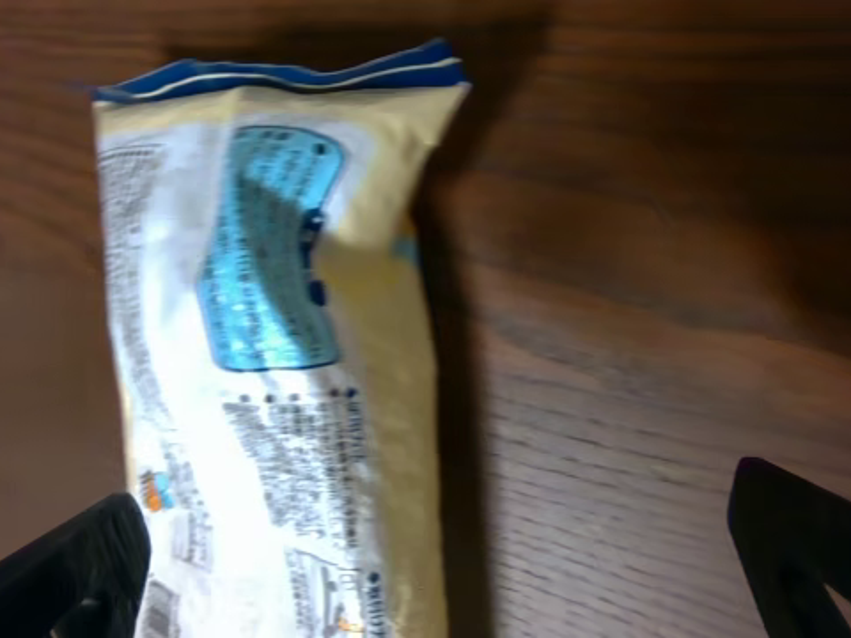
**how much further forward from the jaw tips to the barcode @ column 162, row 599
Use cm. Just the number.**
5.5

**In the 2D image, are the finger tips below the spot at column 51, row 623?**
no

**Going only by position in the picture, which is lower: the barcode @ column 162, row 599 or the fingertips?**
the barcode @ column 162, row 599

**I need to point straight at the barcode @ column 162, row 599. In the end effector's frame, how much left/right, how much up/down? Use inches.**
3.2 left and 3.4 down

